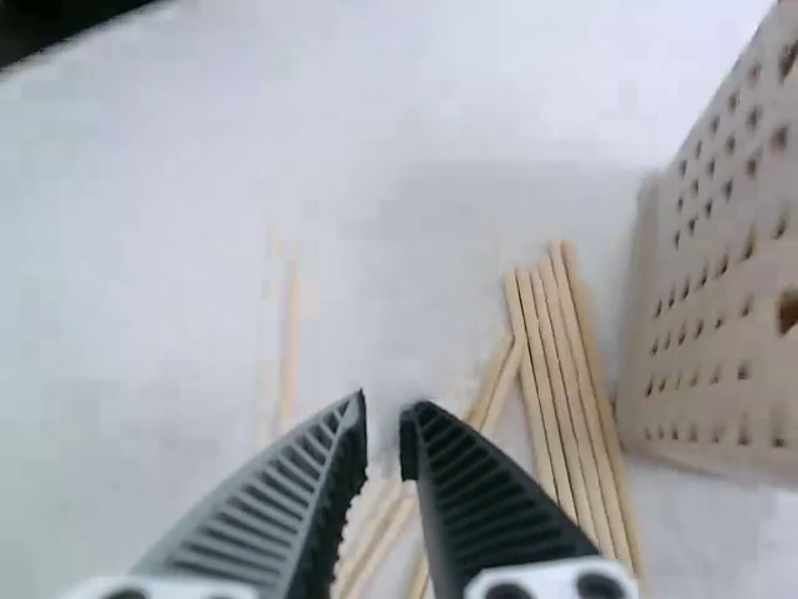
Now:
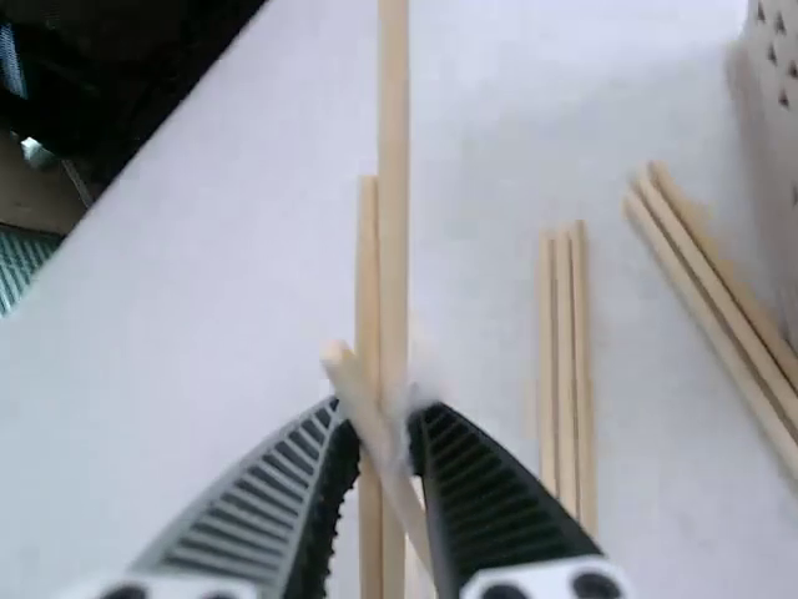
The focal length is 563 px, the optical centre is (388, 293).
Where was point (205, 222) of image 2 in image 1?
[144, 151]
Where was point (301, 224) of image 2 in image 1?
[242, 189]
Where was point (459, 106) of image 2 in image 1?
[416, 145]
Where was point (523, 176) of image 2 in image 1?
[448, 225]
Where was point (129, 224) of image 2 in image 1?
[61, 120]
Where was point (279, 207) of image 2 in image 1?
[226, 166]
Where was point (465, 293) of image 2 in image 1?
[370, 305]
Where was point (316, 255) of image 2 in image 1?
[247, 223]
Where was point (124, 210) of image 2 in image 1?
[60, 105]
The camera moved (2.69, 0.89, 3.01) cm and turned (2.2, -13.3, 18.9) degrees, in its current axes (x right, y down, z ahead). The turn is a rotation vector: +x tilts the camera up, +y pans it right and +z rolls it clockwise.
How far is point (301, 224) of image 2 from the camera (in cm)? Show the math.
In image 1: (242, 189)
Lens distortion: small
With the camera's turn undone = (242, 189) rotated by (-2.2, 13.3, -18.9) degrees = (353, 244)
Shift in x = 353 − 301 = 52 px
Pixels from centre = 353 − 388 = -35 px
Depth = (focal length × move right − pixels from centre × move ahead) / shift = (563 × 2.69 − (-35) × 3.01) / 52 = (1514.47 − (-105.35)) / 52 = 1619.82 / 52 = 31.2 cm
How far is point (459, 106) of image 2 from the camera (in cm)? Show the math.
In image 1: (416, 145)
Lens distortion: small
With the camera's turn undone = (416, 145) rotated by (-2.2, 13.3, -18.9) degrees = (500, 141)
Shift in x = 500 − 459 = 41 px
Pixels from centre = 500 − 388 = 112 px
Depth = (focal length × move right − pixels from centre × move ahead) / shift = (563 × 2.69 − 112 × 3.01) / 41 = (1514.47 − 337.12) / 41 = 1177.35 / 41 = 28.7 cm
